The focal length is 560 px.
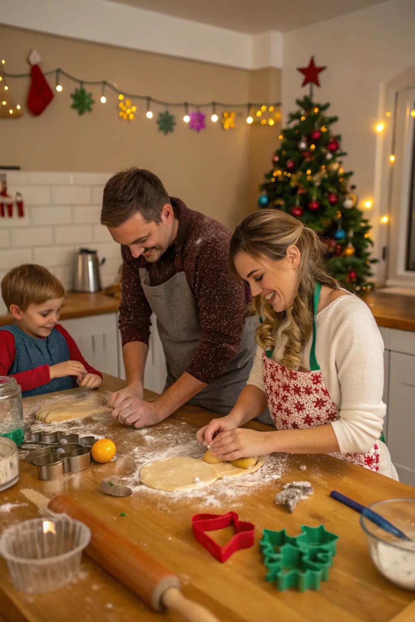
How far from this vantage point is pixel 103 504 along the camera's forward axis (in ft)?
3.80

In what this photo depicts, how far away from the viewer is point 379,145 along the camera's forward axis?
3.72m

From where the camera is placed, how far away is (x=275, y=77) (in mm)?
4254

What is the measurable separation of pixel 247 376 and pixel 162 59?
2.72 m

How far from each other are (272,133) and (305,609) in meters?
3.95

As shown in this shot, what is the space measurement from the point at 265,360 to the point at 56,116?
2555mm

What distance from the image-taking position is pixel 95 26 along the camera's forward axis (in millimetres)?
3436

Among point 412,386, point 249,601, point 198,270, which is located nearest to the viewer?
point 249,601

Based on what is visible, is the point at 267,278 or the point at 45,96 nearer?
the point at 267,278

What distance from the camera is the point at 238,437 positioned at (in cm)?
131

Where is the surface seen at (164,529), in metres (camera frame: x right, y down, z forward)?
(-0.08, 0.41, 1.06)

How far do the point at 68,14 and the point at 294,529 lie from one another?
10.8ft

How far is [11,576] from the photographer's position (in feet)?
2.99

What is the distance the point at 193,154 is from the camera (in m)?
4.17

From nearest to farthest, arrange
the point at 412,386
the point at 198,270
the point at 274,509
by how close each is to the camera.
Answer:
the point at 274,509
the point at 198,270
the point at 412,386

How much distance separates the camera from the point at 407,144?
3633mm

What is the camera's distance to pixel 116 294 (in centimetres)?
350

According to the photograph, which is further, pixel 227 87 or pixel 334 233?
pixel 227 87

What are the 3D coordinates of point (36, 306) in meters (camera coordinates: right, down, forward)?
(-0.63, -0.02, 2.07)

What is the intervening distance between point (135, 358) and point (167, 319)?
193 mm

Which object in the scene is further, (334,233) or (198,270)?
(334,233)

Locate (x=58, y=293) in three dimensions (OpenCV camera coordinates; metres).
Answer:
(-0.57, -0.07, 2.12)

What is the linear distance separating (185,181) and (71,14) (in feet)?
4.33
